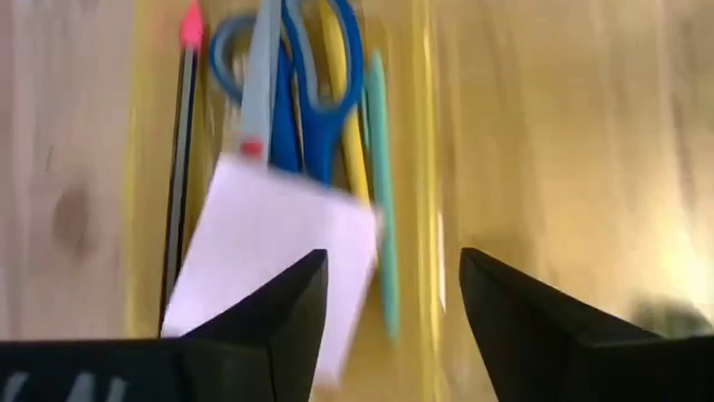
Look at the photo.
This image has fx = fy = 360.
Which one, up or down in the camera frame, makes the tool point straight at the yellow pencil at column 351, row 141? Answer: up
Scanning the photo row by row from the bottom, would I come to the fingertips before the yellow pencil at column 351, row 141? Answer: yes
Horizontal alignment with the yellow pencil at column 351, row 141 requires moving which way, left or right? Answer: left
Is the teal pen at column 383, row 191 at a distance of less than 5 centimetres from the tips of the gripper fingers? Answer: no
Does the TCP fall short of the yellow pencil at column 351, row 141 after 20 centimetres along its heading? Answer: no
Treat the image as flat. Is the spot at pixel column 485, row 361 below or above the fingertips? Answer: below
